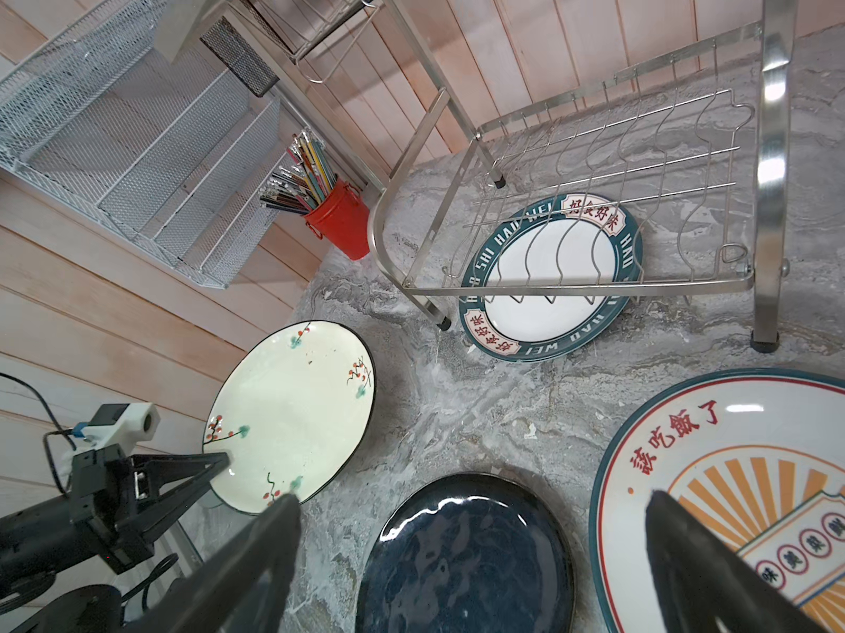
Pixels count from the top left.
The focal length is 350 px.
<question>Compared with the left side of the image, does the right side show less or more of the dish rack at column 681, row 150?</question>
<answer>more</answer>
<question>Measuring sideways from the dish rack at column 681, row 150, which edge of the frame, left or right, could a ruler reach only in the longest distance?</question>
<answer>left</answer>
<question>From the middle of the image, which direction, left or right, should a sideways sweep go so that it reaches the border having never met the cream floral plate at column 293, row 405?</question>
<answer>right</answer>
